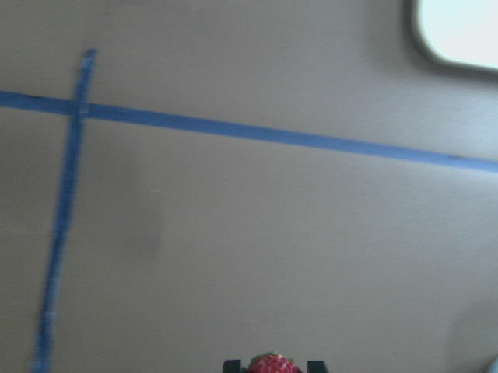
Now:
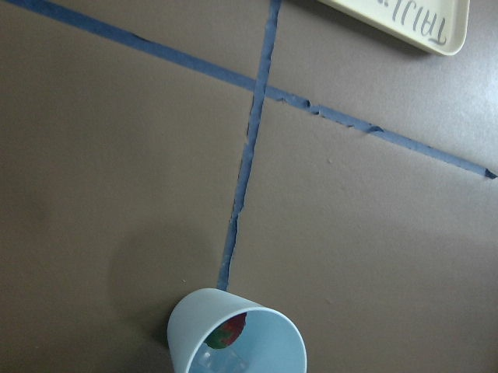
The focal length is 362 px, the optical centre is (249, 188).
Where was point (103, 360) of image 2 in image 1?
out of view
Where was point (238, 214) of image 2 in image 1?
out of view
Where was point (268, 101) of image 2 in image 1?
out of view
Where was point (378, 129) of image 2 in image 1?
out of view
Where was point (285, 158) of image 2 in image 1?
out of view
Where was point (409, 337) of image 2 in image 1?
out of view
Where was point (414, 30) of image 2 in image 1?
out of view
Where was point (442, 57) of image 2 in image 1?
out of view
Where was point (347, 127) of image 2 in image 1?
out of view
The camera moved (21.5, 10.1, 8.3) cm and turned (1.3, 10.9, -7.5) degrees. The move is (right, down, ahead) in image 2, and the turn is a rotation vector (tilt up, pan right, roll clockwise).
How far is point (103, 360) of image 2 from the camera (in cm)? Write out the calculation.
Same point in image 1: out of view, so can't triangulate
Estimated depth ≈ 24.6 cm
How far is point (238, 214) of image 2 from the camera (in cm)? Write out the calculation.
Same point in image 1: out of view, so can't triangulate
Estimated depth ≈ 28.8 cm
